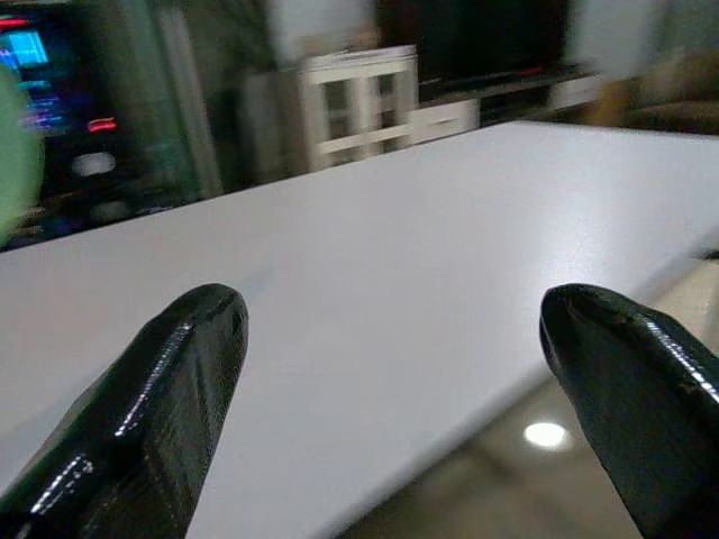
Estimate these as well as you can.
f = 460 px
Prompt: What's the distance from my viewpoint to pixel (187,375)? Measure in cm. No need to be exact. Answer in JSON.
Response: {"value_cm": 7}

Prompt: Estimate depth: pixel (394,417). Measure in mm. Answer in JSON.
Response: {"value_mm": 301}

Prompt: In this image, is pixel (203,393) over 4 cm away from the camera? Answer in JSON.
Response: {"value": true}

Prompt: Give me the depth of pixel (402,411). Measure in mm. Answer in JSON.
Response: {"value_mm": 305}

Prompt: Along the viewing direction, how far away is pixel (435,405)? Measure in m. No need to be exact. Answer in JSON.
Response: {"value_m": 0.31}

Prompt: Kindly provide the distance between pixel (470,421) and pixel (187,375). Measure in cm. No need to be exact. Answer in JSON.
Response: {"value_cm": 26}

